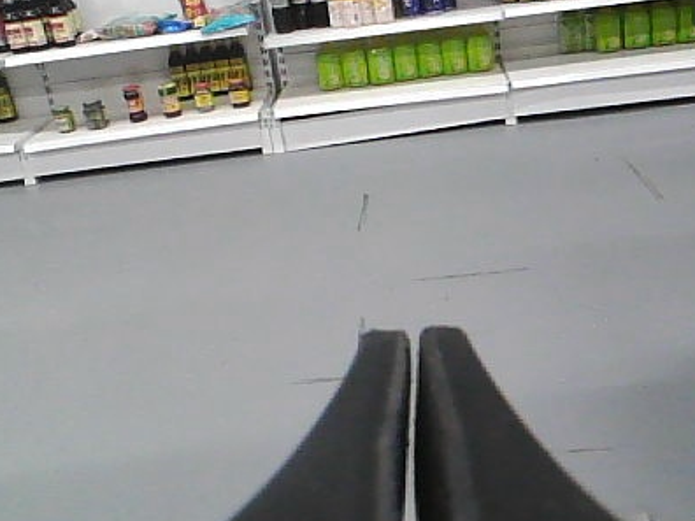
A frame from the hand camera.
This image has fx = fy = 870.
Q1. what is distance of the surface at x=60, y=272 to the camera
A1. 257.5cm.

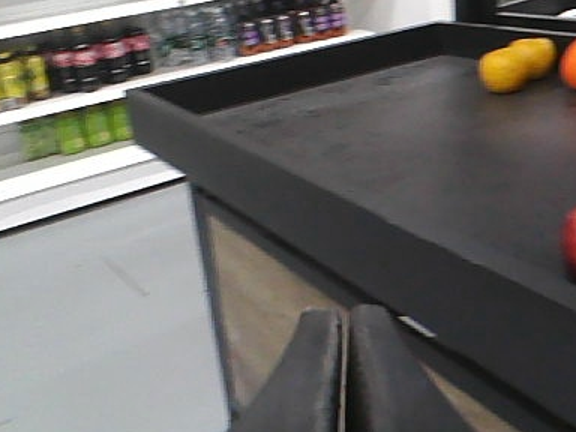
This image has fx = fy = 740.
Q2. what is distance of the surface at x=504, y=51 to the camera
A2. 125.7cm.

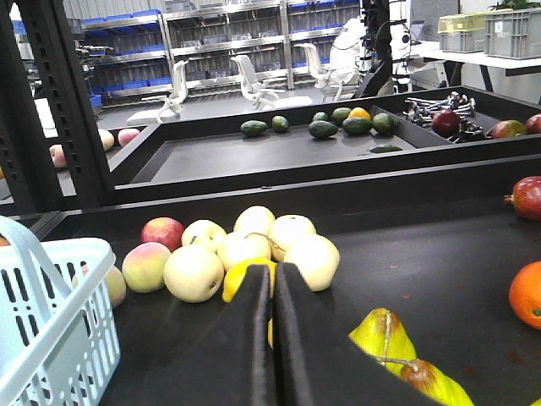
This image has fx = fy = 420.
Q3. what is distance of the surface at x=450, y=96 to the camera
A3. 152.3cm.

